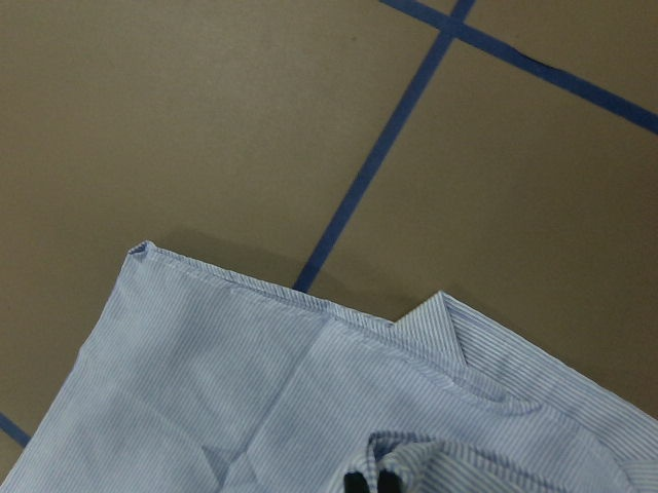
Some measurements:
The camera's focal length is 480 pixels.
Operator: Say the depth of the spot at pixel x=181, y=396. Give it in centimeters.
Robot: 31.8cm
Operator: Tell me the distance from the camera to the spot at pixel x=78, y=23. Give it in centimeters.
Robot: 35.6cm
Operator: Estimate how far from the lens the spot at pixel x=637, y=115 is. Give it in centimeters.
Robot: 26.9cm
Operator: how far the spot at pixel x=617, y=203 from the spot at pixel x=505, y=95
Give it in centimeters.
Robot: 9.0cm
